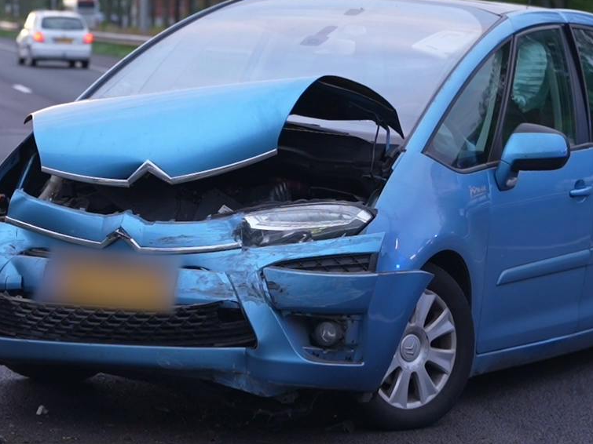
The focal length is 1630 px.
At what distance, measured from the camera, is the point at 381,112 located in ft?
18.8

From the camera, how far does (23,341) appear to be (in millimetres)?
5534

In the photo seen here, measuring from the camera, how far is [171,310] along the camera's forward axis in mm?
5302

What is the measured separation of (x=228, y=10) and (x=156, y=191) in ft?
5.83

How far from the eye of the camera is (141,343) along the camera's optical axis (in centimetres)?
534

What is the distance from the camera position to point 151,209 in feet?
18.4

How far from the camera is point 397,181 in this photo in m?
5.60

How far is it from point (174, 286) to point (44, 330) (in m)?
0.52

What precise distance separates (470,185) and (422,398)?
0.79 meters

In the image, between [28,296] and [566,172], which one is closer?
[28,296]

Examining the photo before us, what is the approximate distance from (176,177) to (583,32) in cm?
244

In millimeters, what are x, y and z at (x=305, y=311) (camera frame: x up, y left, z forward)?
(-288, -27, 5281)

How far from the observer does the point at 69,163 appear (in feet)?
18.3

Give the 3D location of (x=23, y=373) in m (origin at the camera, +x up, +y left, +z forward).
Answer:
(-0.57, 1.03, 6.08)

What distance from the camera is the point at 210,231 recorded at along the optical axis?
5.35 meters

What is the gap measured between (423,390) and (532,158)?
954mm

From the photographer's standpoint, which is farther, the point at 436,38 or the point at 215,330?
the point at 436,38

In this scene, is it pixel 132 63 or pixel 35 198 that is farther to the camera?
pixel 132 63

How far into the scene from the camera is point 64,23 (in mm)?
43194

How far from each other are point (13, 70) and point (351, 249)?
3455cm

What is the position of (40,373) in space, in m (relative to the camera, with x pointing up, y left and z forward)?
(-0.57, 0.96, 6.10)
